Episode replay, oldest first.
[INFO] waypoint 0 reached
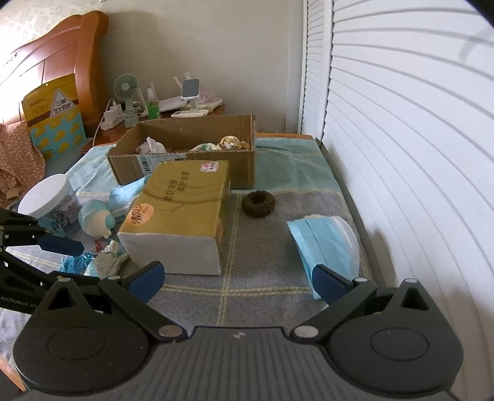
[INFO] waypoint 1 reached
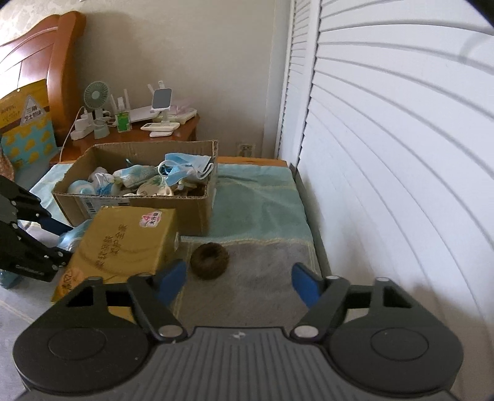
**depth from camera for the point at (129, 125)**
I'd say 71.8 centimeters.

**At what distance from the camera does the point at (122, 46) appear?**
The depth is 67.8 centimeters.

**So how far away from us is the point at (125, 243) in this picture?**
19.4 centimeters.

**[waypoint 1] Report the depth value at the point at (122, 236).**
19.9 centimeters, roughly.

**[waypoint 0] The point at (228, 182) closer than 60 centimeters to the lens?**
Yes

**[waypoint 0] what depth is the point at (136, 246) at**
It's roughly 20.4 centimeters from the lens.

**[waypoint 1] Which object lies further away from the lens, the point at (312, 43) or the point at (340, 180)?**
The point at (312, 43) is the farther one.

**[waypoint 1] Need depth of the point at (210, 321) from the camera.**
About 19.8 centimeters from the camera.

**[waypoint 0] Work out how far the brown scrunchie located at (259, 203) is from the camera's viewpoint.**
I'd estimate 28.2 centimeters.

